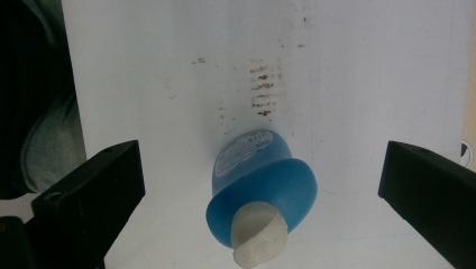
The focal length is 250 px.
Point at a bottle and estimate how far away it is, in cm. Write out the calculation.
Pixel: (263, 182)
Edges: (214, 235), (296, 159)
Size in pixels = √((296 − 214)² + (235 − 159)²) = 112 px
True size ≈ 7.8 cm
Depth = focal length × true size / size in pixels = 250 × 7.8 / 112 = 17.4 cm
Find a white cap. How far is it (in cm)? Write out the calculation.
Pixel: (258, 224)
Edges: (231, 234), (286, 234)
Size in pixels = 286 − 231 = 55 px
True size ≈ 3.2 cm
Depth = focal length × true size / size in pixels = 250 × 3.2 / 55 = 14.5 cm
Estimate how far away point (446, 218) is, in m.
0.070
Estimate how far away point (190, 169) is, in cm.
32.6
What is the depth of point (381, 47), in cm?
30.5
